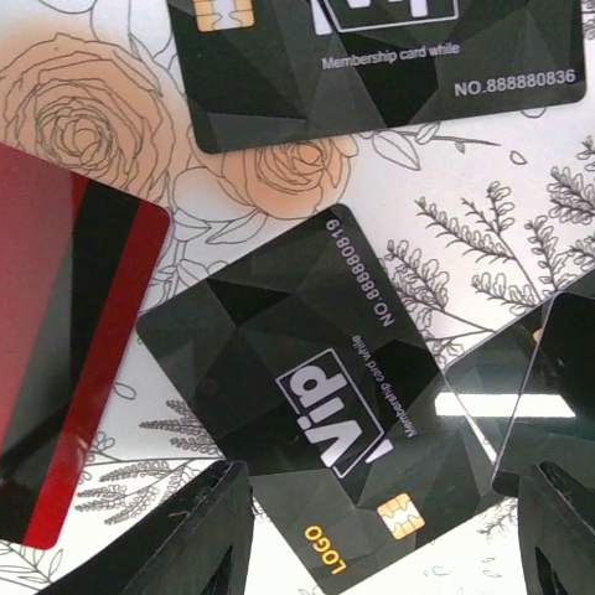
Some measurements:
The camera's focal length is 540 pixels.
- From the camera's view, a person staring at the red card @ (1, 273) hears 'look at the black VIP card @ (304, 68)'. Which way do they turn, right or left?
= right
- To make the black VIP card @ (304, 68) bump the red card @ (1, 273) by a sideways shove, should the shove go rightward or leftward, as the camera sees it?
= leftward
